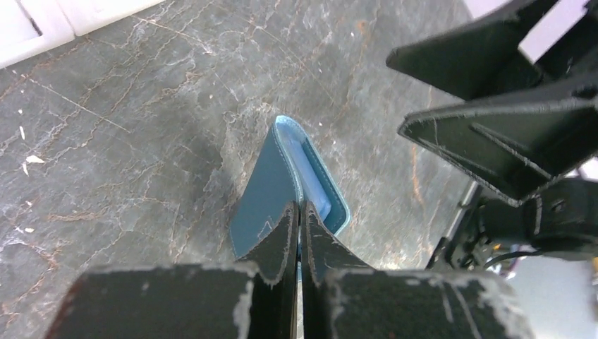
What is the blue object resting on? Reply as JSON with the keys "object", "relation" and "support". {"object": "blue object", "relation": "on", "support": "grey marbled surface"}
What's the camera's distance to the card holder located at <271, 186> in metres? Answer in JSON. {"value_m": 0.177}
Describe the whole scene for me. A wrist or gripper camera looks down at a blue, open-topped holder with a curved outline. Dark gripper parts fill the bottom of the view, and more dark, angular parts with a cable come in from the right. Part of a white object shows in the top left corner.
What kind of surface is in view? It is a grey, marble-patterned surface with lighter and brownish veins.
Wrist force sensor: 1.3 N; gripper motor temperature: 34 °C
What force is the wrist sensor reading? The wrist force sensor reads 1.3 N.
